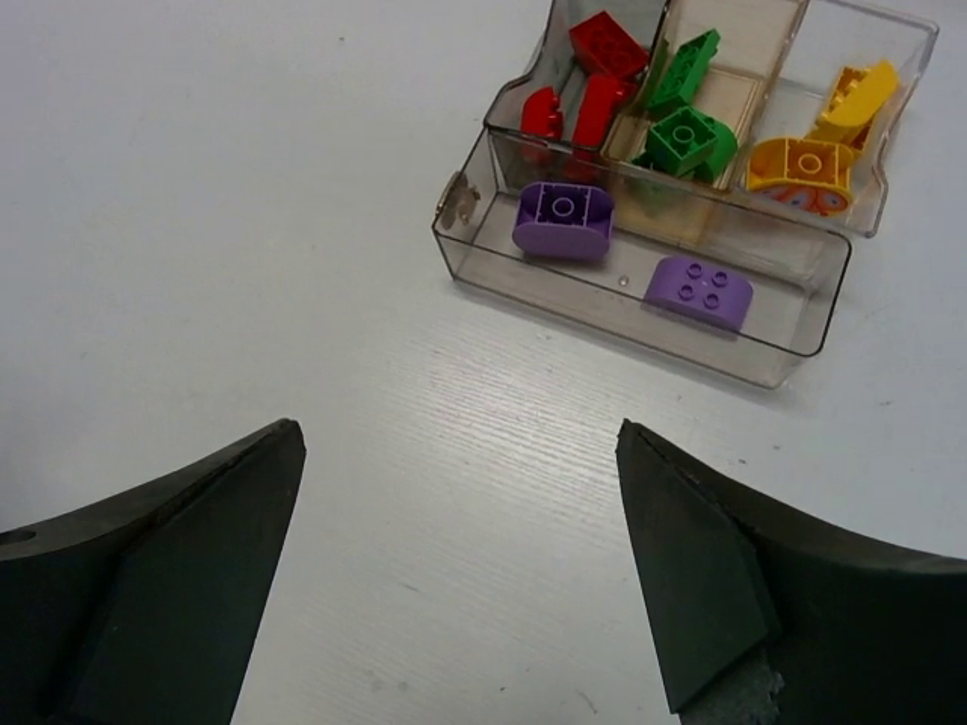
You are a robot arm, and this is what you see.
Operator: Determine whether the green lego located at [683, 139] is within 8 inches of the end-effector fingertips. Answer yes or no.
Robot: No
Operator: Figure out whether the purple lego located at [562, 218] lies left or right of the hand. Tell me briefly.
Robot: That's right.
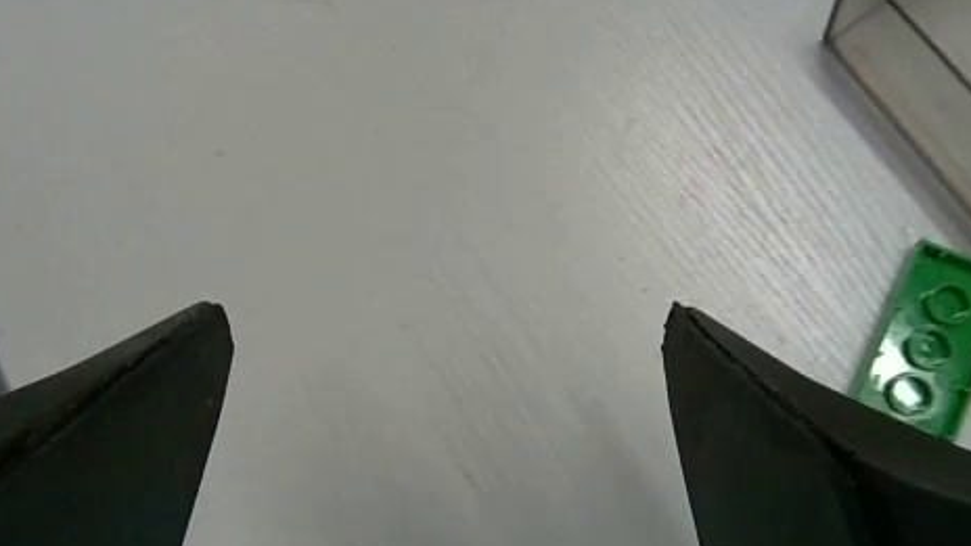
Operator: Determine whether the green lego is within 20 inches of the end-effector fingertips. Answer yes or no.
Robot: Yes
